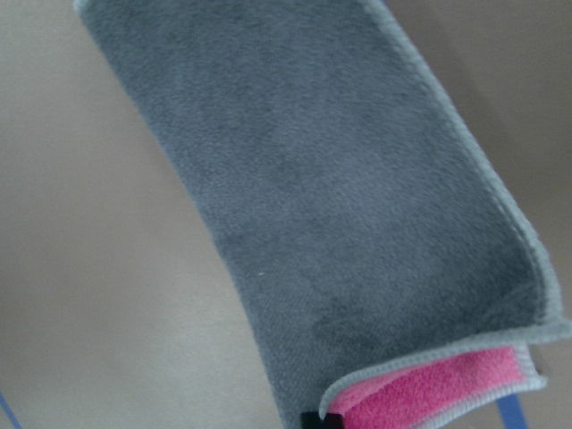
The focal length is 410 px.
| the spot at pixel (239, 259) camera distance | 21 cm. |
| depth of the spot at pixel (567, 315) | 17 cm. |
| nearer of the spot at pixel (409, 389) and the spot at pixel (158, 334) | The spot at pixel (409, 389). |
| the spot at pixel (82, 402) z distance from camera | 32 cm. |
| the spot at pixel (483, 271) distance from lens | 16 cm. |
